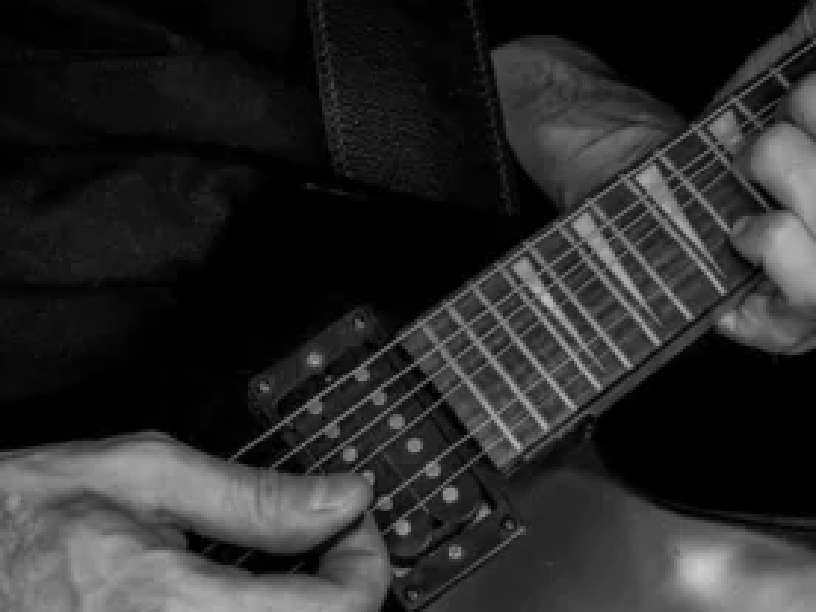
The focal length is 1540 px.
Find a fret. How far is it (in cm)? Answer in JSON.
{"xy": [468, 403], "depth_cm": 47.5}
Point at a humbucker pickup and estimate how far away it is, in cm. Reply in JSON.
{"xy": [388, 450], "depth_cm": 47.5}
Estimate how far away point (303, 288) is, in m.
0.506
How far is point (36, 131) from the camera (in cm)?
55.4
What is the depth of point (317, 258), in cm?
51.2
